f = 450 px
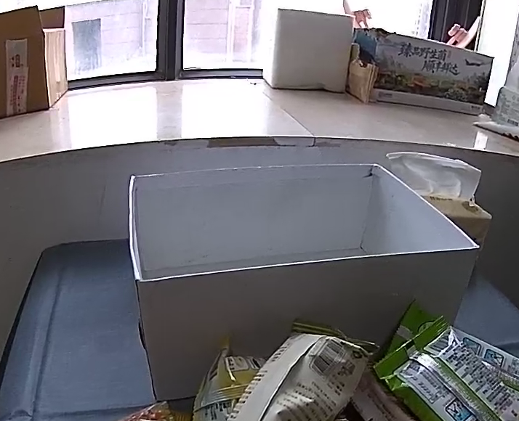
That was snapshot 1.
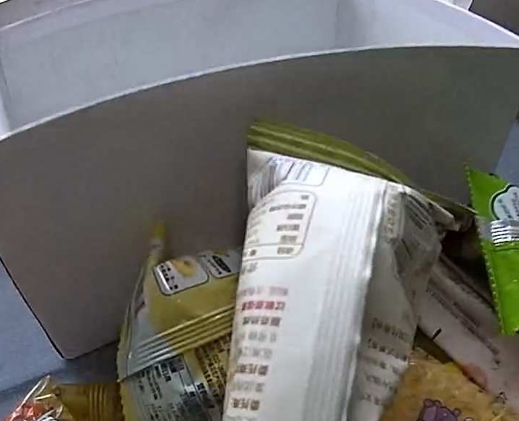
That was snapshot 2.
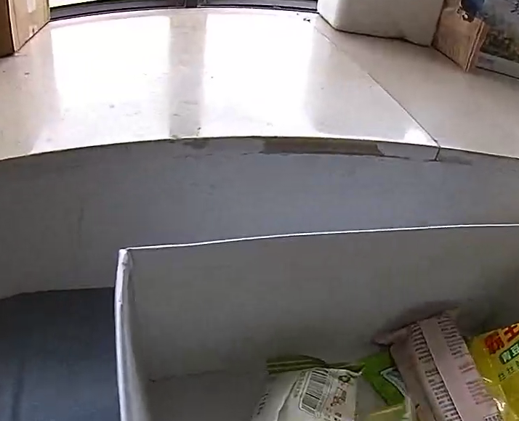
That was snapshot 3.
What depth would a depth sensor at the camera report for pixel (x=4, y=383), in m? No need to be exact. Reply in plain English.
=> About 0.28 metres.
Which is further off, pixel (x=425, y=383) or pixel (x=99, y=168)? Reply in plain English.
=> pixel (x=99, y=168)
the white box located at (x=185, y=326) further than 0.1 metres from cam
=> yes
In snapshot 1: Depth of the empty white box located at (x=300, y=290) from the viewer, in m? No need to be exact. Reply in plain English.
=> It's 0.32 metres away.
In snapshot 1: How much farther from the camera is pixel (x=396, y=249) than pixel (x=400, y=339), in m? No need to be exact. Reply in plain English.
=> That's about 0.15 metres.
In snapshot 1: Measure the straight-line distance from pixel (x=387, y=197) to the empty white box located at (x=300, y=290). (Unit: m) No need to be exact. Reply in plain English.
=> 0.24 metres or so.
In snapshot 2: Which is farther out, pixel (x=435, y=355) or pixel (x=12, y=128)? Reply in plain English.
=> Pixel (x=12, y=128) is deeper.
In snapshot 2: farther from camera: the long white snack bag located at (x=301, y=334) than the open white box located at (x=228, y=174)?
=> no
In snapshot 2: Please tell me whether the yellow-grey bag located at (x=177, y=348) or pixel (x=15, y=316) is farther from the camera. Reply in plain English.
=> That's pixel (x=15, y=316).
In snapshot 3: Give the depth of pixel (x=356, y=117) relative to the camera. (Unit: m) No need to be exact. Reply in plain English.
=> 0.36 metres from the camera.
